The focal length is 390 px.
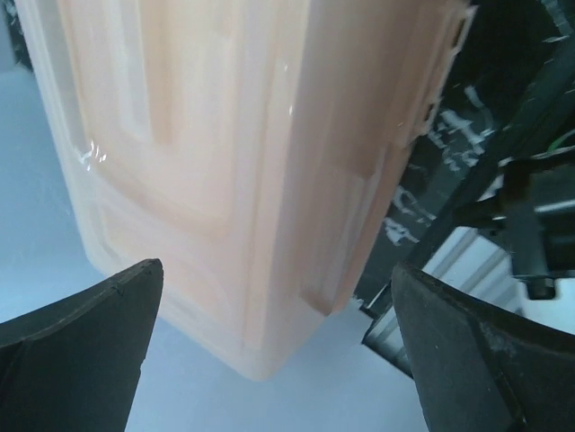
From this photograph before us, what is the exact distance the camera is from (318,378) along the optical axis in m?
0.45

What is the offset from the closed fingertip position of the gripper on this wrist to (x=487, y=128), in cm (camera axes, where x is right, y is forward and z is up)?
(16.1, 15.5, 8.8)

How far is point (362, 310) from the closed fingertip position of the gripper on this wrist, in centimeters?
38.3

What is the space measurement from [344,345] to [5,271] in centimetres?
40.6

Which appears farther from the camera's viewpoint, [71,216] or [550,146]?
[71,216]

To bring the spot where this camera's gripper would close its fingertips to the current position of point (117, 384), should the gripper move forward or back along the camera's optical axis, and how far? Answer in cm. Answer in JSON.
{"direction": "back", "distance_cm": 4.0}

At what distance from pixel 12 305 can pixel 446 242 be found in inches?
17.85

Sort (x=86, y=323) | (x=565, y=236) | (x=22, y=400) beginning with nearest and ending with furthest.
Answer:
(x=22, y=400) → (x=86, y=323) → (x=565, y=236)

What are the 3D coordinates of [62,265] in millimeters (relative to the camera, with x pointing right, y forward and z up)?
(-266, 450, -59)

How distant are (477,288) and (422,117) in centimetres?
18.0

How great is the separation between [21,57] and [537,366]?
0.81 metres

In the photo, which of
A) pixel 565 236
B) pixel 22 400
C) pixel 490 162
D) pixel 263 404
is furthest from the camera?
pixel 263 404

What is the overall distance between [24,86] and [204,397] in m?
0.59

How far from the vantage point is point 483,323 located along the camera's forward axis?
0.08 m

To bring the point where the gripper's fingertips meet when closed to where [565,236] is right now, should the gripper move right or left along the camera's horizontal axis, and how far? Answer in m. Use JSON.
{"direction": "right", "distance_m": 0.130}

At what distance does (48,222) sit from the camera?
483 millimetres

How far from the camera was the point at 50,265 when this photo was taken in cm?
44.6

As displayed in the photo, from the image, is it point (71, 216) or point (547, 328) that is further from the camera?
point (71, 216)

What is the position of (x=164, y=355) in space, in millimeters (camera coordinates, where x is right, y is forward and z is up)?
(-133, 416, -150)

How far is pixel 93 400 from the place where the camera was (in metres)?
0.10

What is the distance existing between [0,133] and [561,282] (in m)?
0.69

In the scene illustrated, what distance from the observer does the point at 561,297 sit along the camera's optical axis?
0.578 ft

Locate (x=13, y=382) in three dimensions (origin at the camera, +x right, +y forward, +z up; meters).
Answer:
(-0.048, 0.067, -0.029)

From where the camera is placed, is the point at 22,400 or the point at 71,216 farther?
the point at 71,216

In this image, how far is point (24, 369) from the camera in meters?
0.07

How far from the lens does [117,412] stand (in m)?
0.11

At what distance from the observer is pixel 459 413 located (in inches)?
3.59
